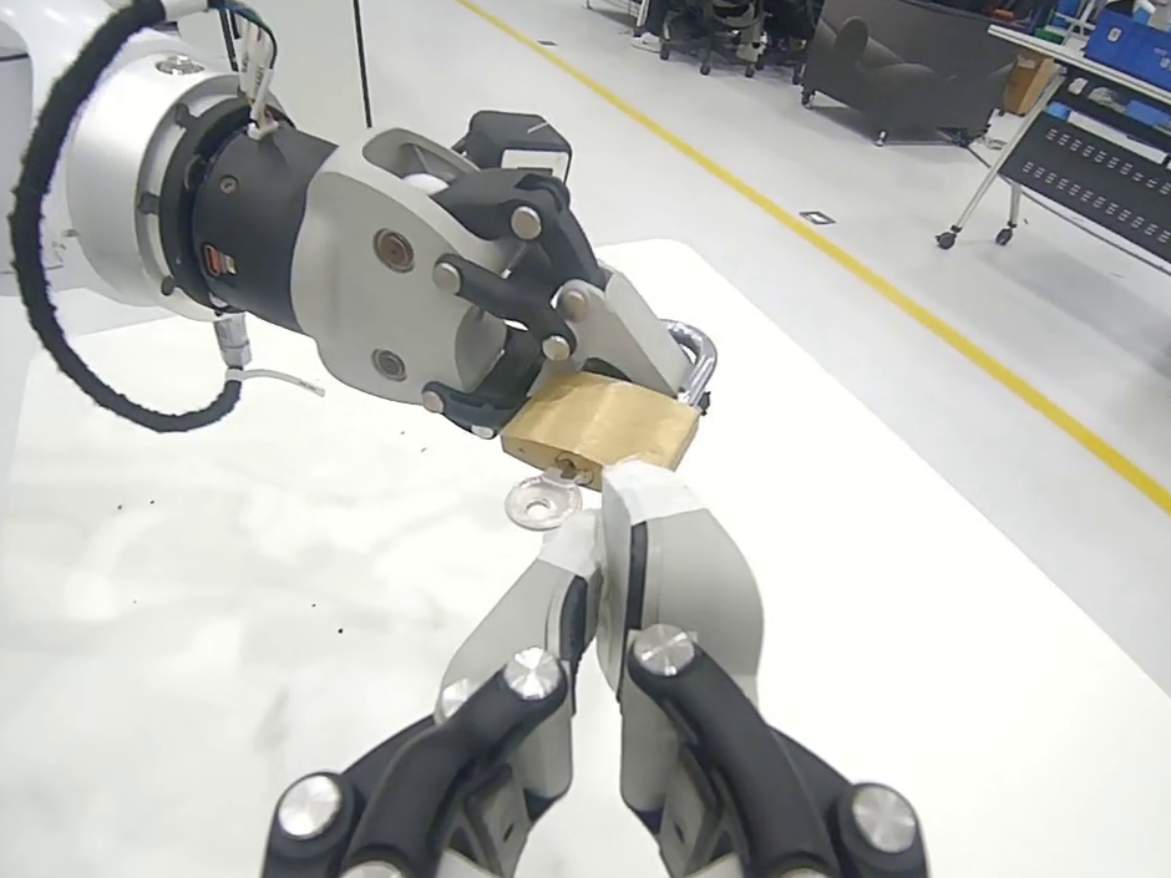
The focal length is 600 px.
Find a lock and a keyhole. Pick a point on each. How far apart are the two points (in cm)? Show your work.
Lock: pixel (603, 422), depth ≈ 16.3 cm
Keyhole: pixel (573, 465), depth ≈ 16.3 cm
Difference in the image plane ≈ 1.4 cm
Depth difference = 16.3 - 16.3 = 0.0 cm
Distance = √(difference in the image plane² + depth difference²) = √(1.4² + 0.0²) = 1.4 cm
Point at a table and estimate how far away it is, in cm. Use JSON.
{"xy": [886, 749], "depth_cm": 30.0}
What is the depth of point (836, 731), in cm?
30.4
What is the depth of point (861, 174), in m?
3.153
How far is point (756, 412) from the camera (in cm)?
46.7
